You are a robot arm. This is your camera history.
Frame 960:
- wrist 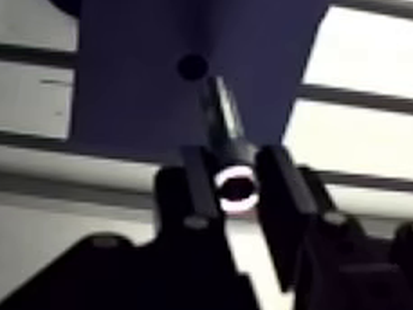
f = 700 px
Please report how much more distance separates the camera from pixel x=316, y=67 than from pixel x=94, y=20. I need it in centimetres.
My estimate is 10.2 cm.
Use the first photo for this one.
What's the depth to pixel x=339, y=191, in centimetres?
Roughly 36.4 cm.
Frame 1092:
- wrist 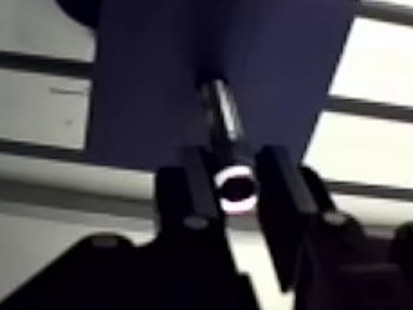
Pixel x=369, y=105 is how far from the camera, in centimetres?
Estimated at 31.6 cm.
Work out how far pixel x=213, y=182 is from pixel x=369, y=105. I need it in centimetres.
Best guess: 17.5 cm.
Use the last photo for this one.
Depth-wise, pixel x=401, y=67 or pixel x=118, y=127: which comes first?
Pixel x=118, y=127 is in front.
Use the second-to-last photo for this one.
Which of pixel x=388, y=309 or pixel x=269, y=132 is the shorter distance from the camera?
Pixel x=388, y=309 sits closer.
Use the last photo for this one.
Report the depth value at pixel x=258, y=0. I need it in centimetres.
Somewhere near 19.3 cm.
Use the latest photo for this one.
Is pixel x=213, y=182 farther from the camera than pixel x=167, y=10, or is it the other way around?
My answer is pixel x=167, y=10.
